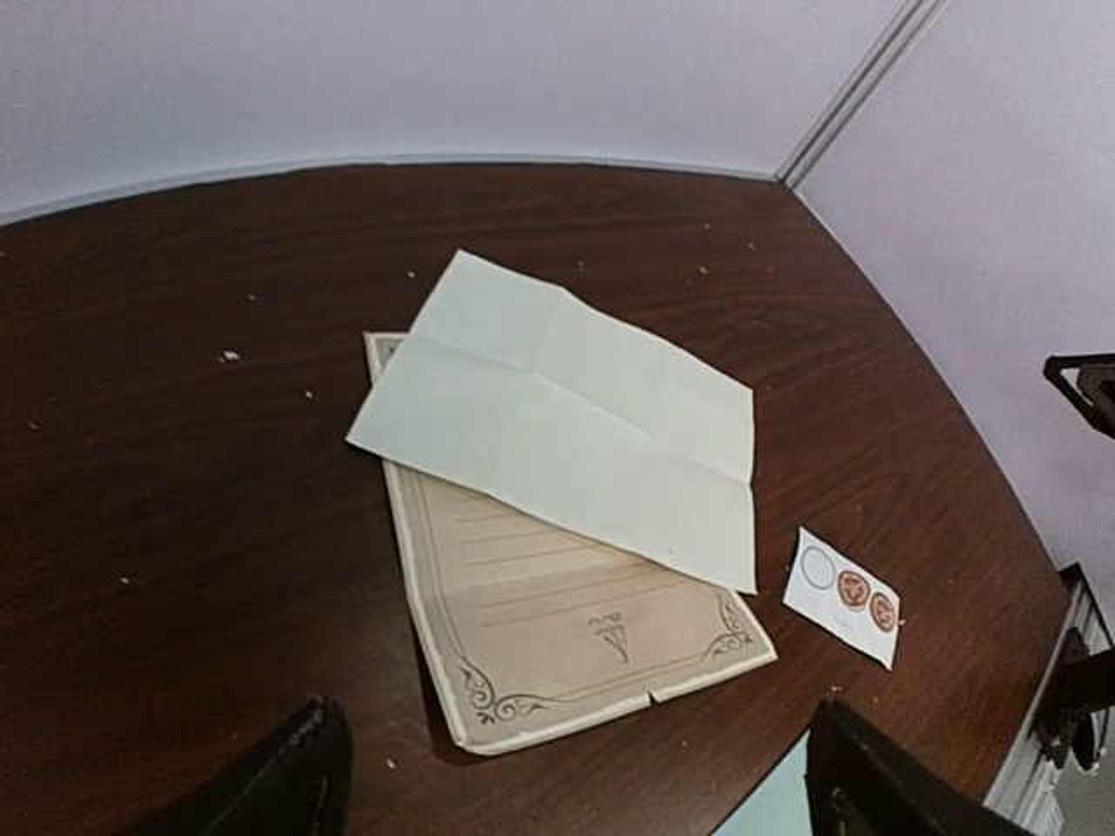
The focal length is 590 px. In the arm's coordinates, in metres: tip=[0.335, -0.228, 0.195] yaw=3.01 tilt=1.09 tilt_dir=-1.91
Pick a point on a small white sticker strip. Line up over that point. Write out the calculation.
Small white sticker strip: at (830, 591)
Spot straight below the gripper: (429, 770)
Offset right in the image ≈ 0.264 m
Offset up in the image ≈ 0.123 m
Image right, in the arm's axes = (cos(yaw), sin(yaw)) = (cos(3.01), sin(3.01)) = (-0.991, 0.131)
Image up, in the arm's axes = (-sin(yaw), cos(yaw)) = (-0.131, -0.991)
Move = offset right · image right + offset up · image up = 0.264 · (-0.991, 0.131) + 0.123 · (-0.131, -0.991) = (-0.278, -0.087) m
Target = tip + move = (0.335, -0.228) + (-0.278, -0.087) = (0.057, -0.315) m
Length of the move = √((-0.278)² + (-0.087)²) = 0.291 m
Lined up before the move (within 0.02 m)? 0.291 ≥ 0.02, so no
